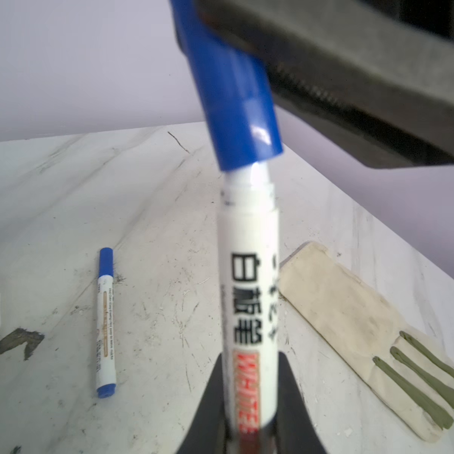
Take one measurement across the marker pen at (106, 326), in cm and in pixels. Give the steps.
True size ≈ 13.7 cm
Edges: (106, 247), (106, 397)
Size in the image = 397 − 247 = 150 px
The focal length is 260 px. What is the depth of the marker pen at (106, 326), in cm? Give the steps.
Depth = focal length × true size ÷ size in the image = 260 × 13.7 ÷ 150 = 23.7 cm
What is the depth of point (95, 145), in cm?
40.4
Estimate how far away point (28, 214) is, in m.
0.289
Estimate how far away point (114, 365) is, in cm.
21.5
